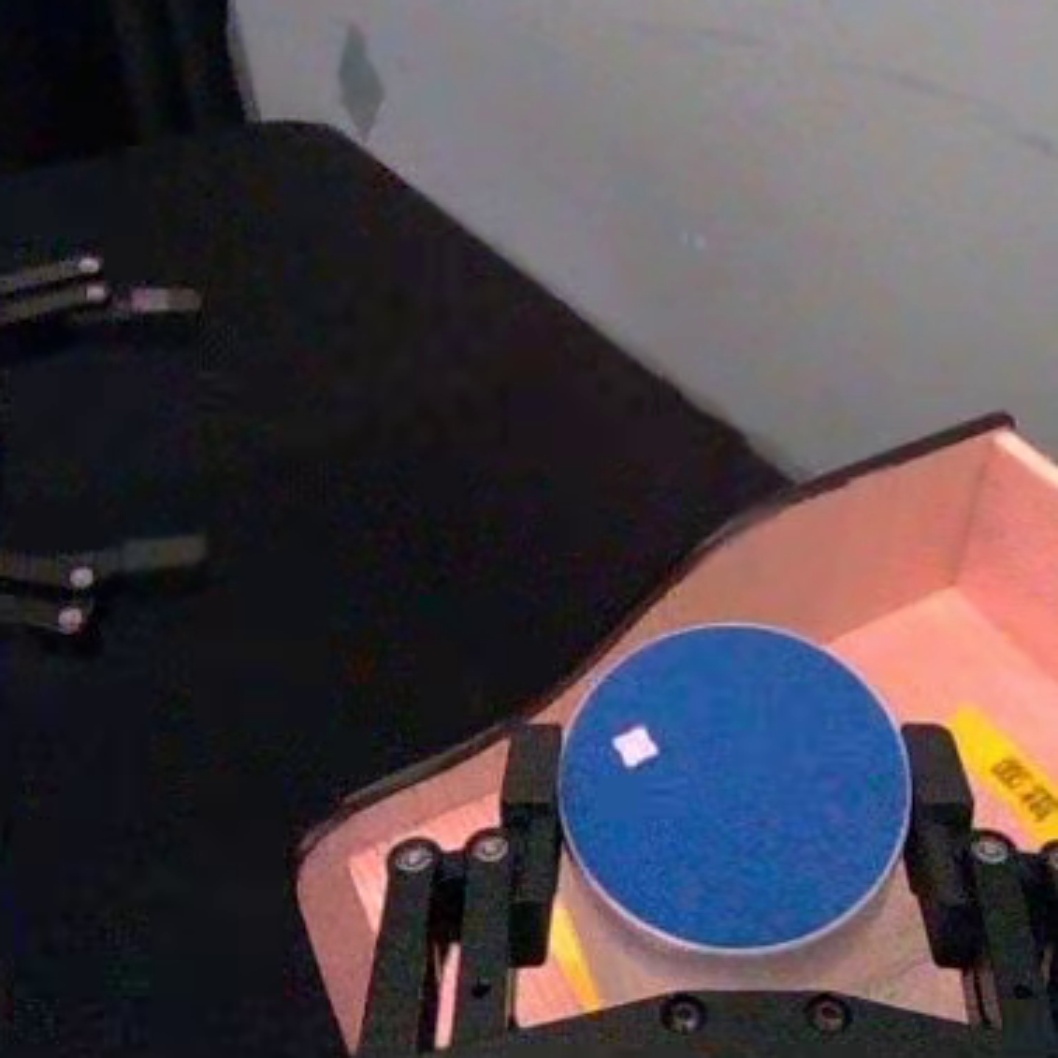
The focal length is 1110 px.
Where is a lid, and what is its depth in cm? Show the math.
Pixel: (736, 784)
Endpoints: (559, 788), (910, 788)
Size in the image = 910 - 559 = 351 px
Actual size ≈ 4.6 cm
Distance = focal length * actual size / size in the image = 1110 * 4.6 / 351 = 14.5 cm
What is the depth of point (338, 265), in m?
0.607
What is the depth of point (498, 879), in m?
0.133
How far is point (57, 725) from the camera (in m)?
0.356
